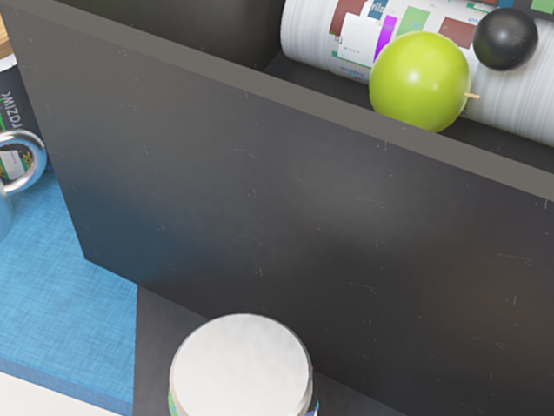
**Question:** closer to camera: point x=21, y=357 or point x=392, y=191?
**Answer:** point x=392, y=191

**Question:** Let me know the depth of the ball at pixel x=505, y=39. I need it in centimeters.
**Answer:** approx. 55.7 cm

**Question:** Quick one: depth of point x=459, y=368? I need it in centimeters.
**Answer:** approx. 44.8 cm

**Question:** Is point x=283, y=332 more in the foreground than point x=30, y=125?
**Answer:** yes

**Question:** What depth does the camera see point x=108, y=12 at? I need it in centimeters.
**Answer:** approx. 49.4 cm

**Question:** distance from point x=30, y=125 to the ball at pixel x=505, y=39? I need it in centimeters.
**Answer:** approx. 33.3 cm

